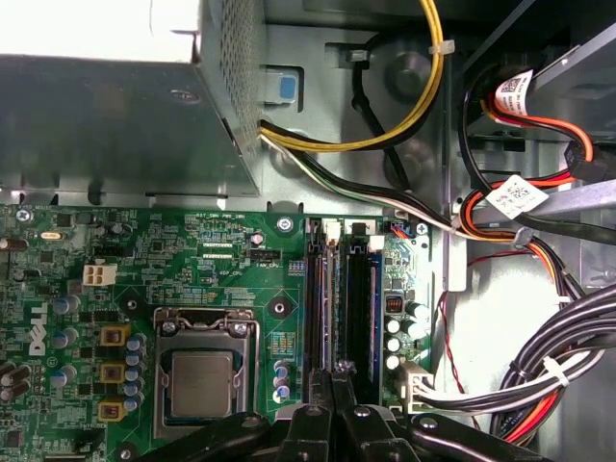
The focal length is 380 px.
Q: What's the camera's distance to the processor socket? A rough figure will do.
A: Approx. 19 centimetres
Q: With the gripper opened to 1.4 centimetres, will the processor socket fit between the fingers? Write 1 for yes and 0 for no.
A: 0
